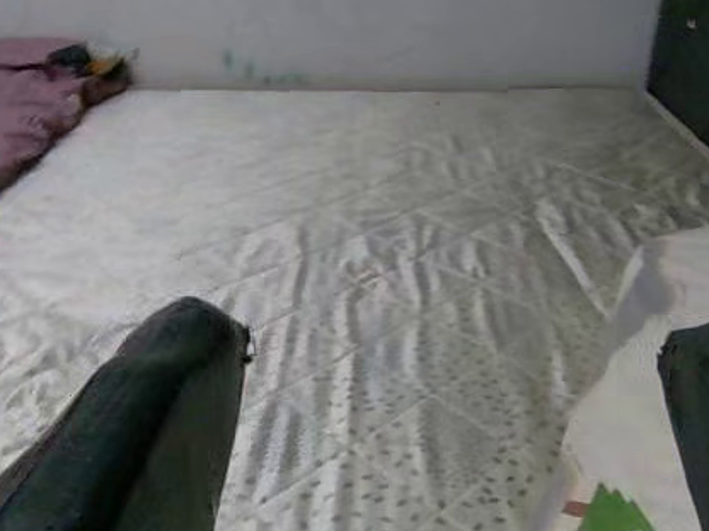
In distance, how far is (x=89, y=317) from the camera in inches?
29.91

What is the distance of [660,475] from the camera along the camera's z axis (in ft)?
1.22

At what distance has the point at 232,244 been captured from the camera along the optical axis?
0.88 m

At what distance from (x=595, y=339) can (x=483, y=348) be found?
0.397ft

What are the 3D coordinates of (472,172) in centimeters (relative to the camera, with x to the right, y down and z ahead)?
(18.2, -14.1, 105.3)

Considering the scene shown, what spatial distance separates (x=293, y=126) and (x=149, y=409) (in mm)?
1198

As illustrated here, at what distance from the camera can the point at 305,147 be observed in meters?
1.15

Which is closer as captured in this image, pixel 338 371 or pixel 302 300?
pixel 338 371

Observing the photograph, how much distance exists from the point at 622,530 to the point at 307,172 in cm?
79.5

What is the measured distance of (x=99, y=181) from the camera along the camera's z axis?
3.465ft

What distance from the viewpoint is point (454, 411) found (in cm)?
61.5

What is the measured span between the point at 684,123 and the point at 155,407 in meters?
1.29

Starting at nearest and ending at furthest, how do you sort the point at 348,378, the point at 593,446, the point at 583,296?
the point at 593,446
the point at 348,378
the point at 583,296

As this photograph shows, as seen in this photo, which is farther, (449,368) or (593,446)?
(449,368)

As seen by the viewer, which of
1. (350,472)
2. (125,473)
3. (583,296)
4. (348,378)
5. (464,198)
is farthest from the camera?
(464,198)

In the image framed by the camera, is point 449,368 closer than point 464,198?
Yes

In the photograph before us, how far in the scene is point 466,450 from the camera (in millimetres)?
572

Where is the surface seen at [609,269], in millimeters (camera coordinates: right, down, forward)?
(308, 5, 813)

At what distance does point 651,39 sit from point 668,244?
0.86m

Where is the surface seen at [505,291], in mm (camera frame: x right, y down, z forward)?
(173, 31, 779)

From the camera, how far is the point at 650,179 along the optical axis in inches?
40.02

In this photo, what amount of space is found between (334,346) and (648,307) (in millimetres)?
305

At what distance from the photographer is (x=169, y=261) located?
0.85 metres
